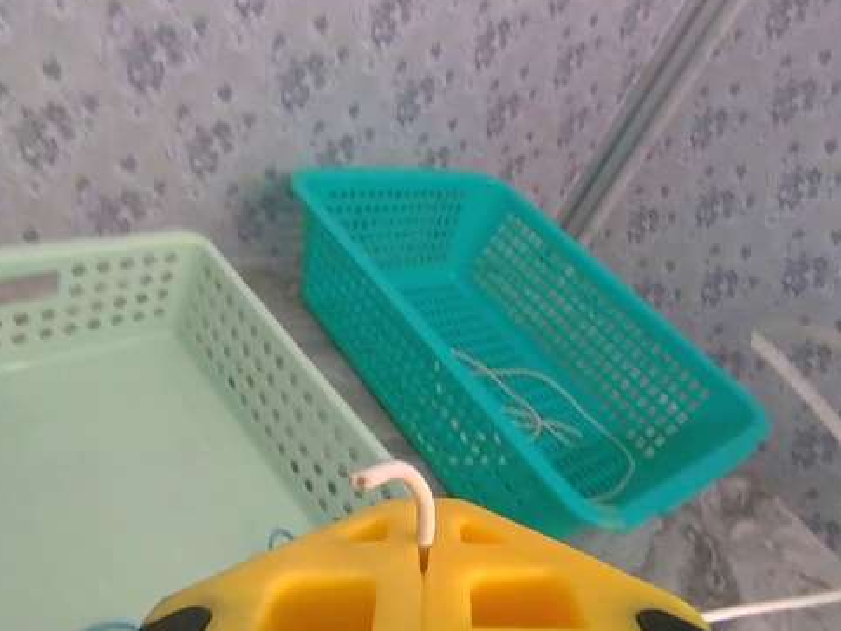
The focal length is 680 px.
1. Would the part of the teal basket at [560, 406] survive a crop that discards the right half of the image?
No
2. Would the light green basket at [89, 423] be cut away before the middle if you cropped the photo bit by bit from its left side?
Yes
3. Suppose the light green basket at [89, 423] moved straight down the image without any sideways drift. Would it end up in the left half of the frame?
Yes
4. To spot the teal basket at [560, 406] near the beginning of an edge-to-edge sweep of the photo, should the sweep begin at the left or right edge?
Right
